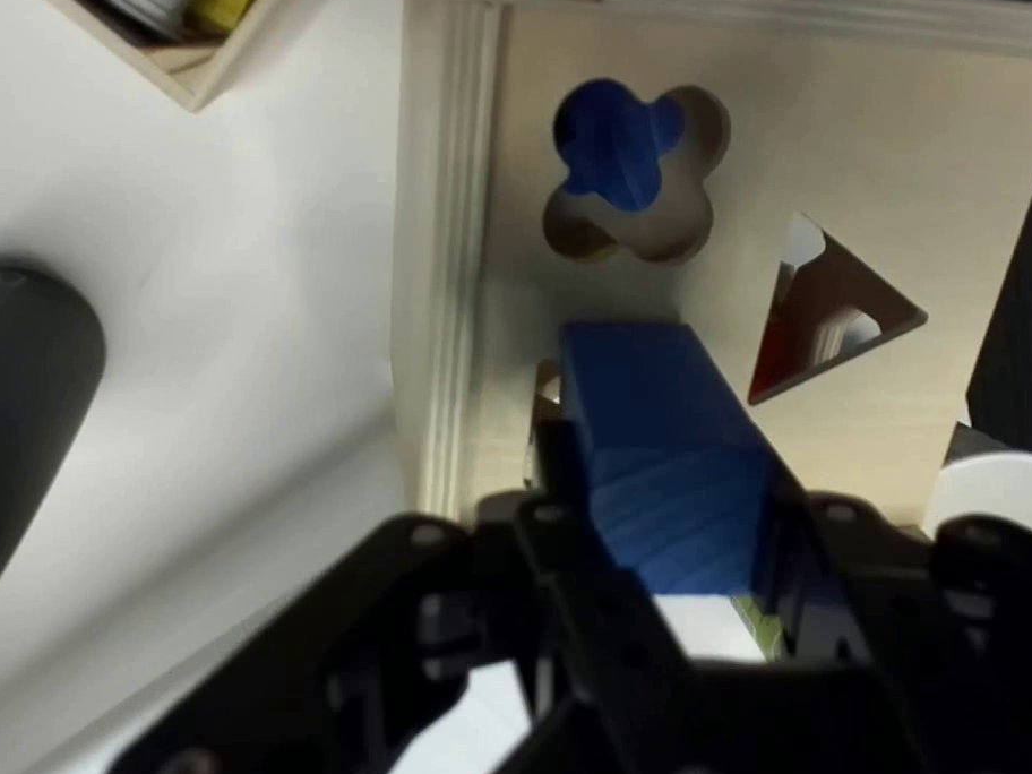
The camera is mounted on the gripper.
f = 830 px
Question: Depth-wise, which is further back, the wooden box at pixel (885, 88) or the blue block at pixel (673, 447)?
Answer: the wooden box

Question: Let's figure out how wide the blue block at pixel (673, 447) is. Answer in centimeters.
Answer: 3.3 centimeters

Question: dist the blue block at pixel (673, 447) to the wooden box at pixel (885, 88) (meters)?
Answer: 0.102 meters

